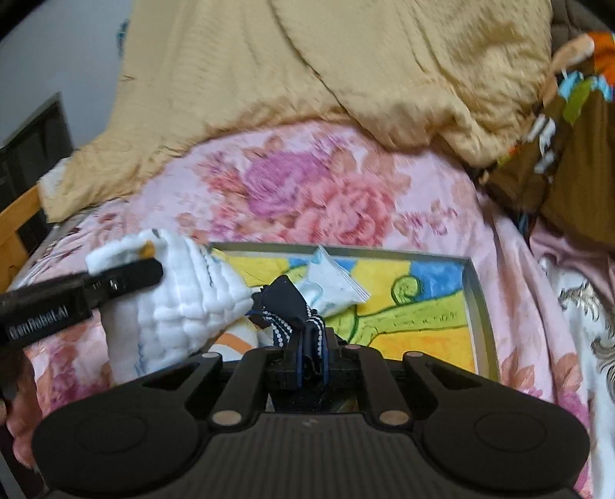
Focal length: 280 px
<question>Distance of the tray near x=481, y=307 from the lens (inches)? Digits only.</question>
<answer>10.1</answer>
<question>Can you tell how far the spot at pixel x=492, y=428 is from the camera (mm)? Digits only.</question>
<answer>45</answer>
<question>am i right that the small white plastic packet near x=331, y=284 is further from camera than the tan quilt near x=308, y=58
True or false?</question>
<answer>false</answer>
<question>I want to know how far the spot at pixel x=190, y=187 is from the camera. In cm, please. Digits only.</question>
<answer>45.0</answer>
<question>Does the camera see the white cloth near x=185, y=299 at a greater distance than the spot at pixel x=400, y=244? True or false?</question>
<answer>false</answer>
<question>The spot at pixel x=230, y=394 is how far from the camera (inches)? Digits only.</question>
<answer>2.6</answer>
